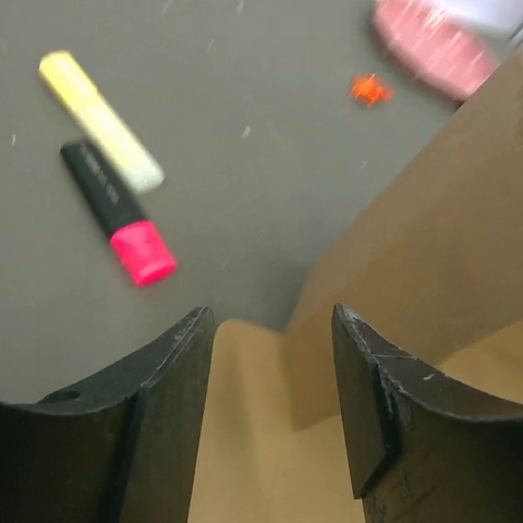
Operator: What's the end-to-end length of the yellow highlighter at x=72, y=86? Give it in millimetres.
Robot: 118 mm.
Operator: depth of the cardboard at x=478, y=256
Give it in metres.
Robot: 0.131 m.
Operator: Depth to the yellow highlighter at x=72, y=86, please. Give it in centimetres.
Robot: 28.2 cm.
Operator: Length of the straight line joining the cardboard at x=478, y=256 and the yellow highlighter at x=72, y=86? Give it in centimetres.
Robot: 27.3 cm.
